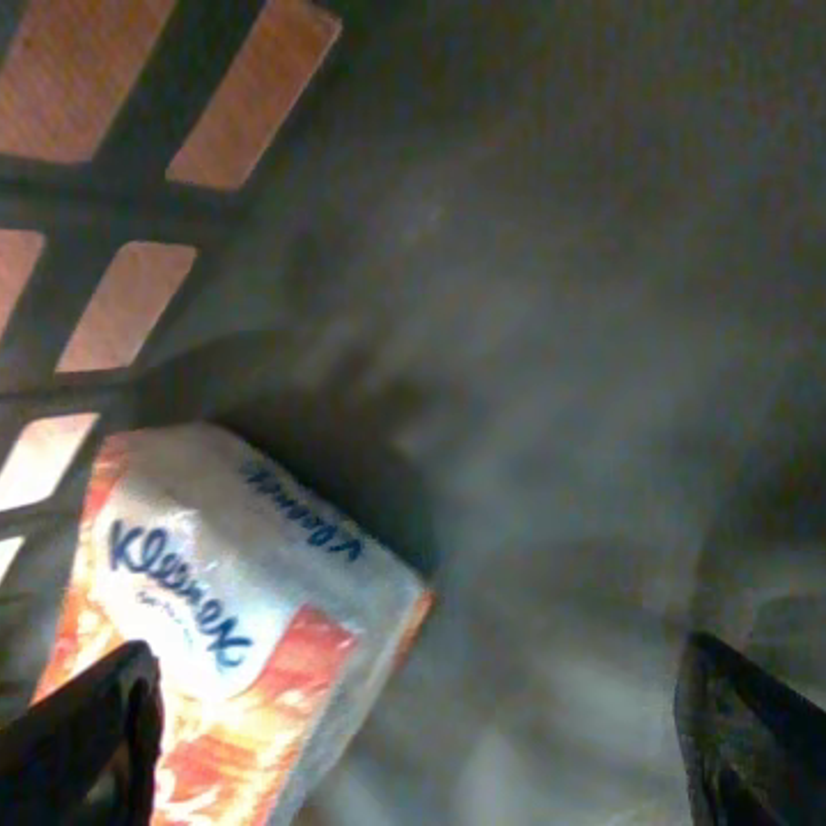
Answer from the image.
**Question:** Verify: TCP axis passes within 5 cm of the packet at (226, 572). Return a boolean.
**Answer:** true

